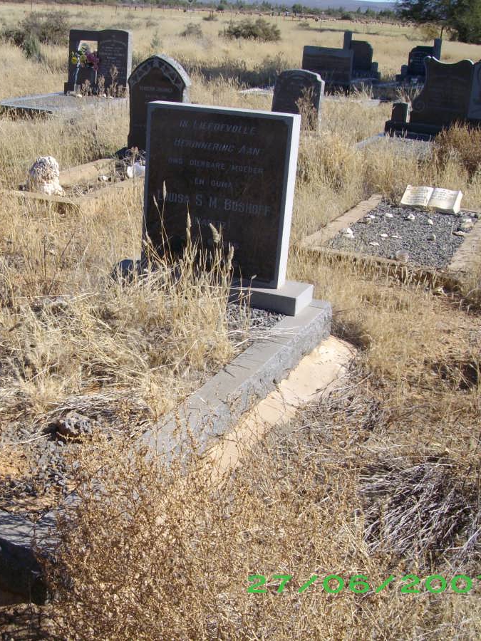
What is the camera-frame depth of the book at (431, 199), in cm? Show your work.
Edge pixels: (402, 194), (461, 203)
Real span across the view ≈ 42.0 cm
Apparent span = √((461 − 402)² + (203 − 194)²) = 60 px
Focal length ≈ 890 px
Depth = focal length × real span / apparent span = 890 × 42.0 / 60 = 623.0 cm
